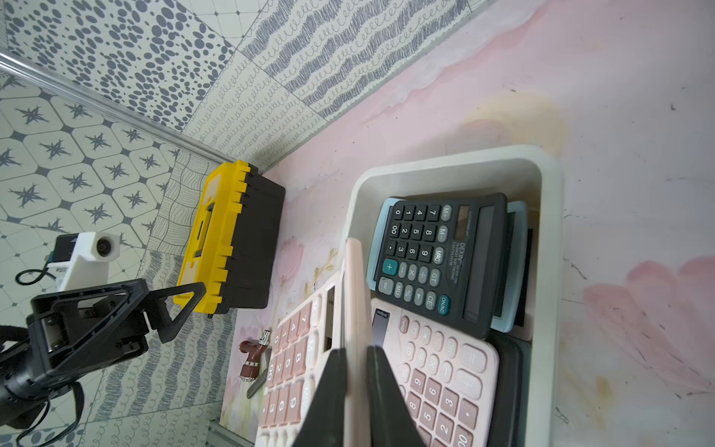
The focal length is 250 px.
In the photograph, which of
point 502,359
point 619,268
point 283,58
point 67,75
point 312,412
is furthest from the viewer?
point 67,75

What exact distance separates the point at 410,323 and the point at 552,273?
0.514ft

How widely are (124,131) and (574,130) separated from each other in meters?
1.001

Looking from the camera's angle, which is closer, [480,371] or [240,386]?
[480,371]

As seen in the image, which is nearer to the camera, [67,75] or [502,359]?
[502,359]

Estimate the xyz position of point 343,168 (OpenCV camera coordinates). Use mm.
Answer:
(-25, -110, 599)

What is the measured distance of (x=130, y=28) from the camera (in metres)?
0.518

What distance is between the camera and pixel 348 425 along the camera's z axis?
0.074 metres

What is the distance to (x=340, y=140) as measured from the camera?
643 mm

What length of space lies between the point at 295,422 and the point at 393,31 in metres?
0.615

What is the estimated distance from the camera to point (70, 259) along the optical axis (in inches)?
10.76

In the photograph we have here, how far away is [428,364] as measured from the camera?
0.845 feet

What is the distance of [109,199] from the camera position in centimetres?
63.8

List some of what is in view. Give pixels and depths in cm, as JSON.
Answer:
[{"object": "boxed pink calculator", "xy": [437, 371], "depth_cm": 25.0}]

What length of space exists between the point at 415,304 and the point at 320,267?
1.063 feet

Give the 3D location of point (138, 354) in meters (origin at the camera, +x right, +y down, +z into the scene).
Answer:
(-0.261, 0.153, 0.302)

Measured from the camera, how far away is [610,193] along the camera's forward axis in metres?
0.268

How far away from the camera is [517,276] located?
228 millimetres
